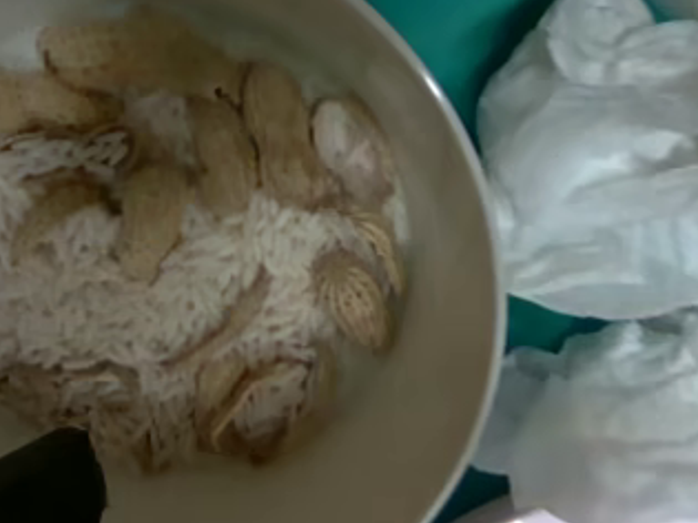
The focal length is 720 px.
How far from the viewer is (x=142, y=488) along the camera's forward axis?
0.155 meters

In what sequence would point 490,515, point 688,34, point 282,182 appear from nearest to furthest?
point 688,34, point 282,182, point 490,515

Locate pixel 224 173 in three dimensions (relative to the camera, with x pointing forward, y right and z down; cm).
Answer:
(14.1, -2.3, -1.7)

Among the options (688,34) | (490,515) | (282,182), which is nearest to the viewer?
(688,34)

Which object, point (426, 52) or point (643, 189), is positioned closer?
point (643, 189)

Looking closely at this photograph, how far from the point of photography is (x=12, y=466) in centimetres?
8.6

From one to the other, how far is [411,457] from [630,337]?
0.175 feet

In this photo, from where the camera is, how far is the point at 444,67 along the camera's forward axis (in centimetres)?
14.6

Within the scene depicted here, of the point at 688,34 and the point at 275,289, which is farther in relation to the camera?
the point at 275,289

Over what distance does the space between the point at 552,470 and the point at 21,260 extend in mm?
110

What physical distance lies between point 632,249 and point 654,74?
0.113 feet

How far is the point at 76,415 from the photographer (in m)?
0.154

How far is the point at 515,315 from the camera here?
161 mm

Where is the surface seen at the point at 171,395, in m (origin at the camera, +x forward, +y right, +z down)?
(0.154, -0.035, 0.027)

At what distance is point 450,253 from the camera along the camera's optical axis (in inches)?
5.10

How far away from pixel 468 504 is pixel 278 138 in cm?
9.8

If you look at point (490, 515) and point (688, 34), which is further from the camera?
point (490, 515)

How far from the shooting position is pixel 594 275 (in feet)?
0.433

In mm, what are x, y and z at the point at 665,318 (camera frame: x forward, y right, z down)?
(145, 67, 12)

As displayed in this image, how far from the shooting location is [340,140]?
0.457 feet

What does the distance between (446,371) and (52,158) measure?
8.4 cm

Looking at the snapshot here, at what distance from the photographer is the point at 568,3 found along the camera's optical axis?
0.384 ft
